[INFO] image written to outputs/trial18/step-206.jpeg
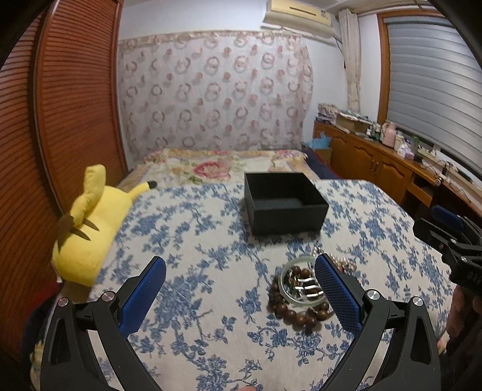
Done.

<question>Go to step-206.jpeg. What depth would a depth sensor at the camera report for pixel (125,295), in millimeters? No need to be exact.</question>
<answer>66</answer>
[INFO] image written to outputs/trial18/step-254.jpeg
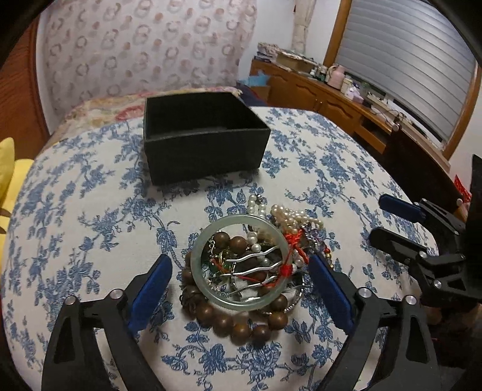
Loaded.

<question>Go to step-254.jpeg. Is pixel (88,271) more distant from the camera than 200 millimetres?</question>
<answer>No</answer>
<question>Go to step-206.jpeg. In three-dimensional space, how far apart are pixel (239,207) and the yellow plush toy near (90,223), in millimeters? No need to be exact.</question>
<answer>475</answer>
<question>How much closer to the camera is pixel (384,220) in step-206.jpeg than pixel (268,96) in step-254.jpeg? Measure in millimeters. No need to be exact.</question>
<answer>1414</answer>
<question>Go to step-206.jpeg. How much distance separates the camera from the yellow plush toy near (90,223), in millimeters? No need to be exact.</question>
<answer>439</answer>
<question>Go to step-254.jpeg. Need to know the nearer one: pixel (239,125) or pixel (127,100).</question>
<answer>pixel (239,125)</answer>
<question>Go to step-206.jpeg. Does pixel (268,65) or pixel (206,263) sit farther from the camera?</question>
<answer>pixel (268,65)</answer>
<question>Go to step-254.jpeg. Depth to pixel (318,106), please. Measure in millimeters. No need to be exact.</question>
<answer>1289</answer>
